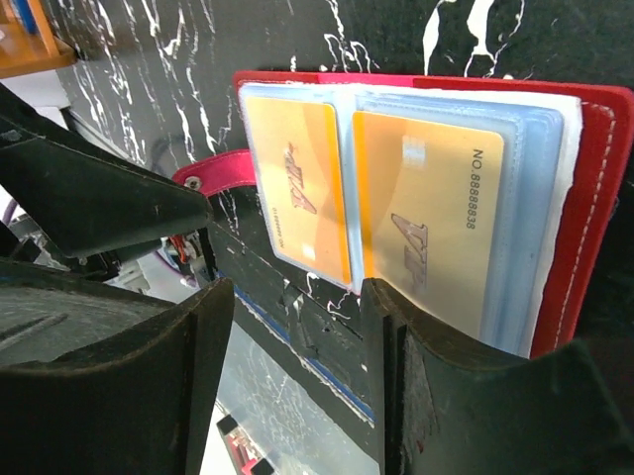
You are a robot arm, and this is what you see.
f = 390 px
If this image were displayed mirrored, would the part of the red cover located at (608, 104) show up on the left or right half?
Left.
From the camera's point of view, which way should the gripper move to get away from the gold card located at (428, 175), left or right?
Left.
